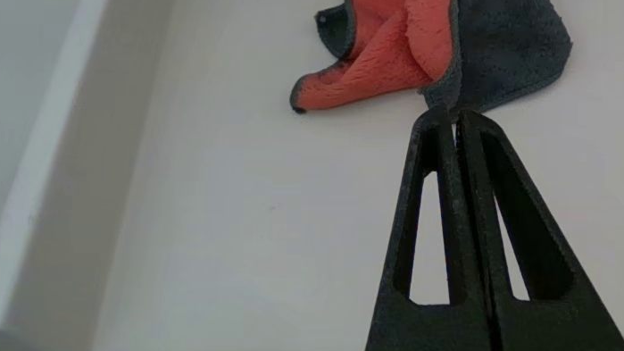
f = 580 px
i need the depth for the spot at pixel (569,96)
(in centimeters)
29.8 centimeters

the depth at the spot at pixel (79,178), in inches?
11.3 inches

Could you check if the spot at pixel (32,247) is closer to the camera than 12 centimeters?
no

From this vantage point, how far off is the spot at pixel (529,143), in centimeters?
28.9 centimeters

